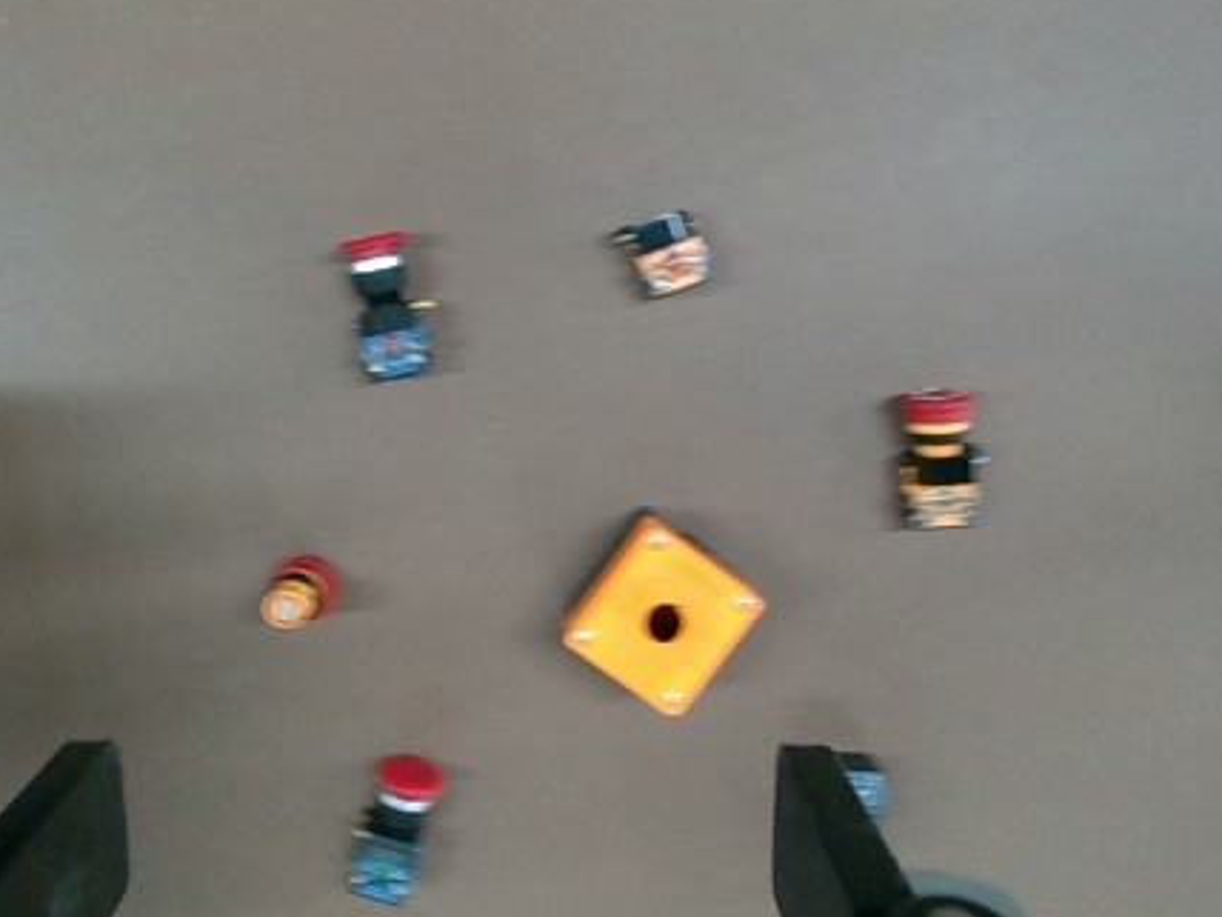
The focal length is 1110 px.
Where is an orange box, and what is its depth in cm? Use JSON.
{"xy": [663, 612], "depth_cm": 59.0}
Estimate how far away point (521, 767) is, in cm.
65.7
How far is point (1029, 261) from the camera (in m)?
0.625
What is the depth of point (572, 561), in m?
0.644
